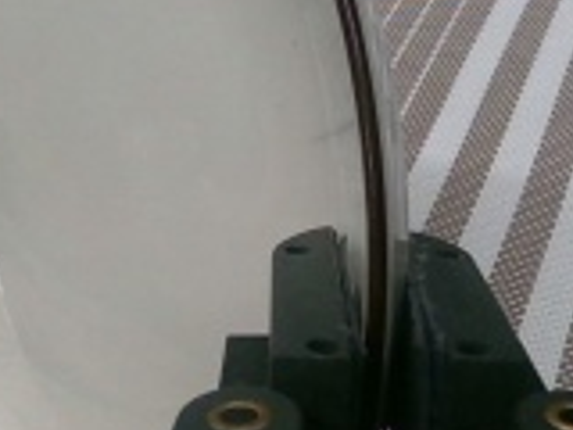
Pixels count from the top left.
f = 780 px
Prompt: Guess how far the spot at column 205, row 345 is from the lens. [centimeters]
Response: 14.2 cm

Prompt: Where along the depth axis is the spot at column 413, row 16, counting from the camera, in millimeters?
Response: 293 mm

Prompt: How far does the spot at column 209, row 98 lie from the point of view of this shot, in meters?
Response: 0.132 m

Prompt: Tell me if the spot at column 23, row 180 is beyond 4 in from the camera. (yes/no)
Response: yes

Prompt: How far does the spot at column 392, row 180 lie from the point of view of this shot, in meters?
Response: 0.088 m

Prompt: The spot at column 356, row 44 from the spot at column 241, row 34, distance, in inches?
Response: 1.6 in

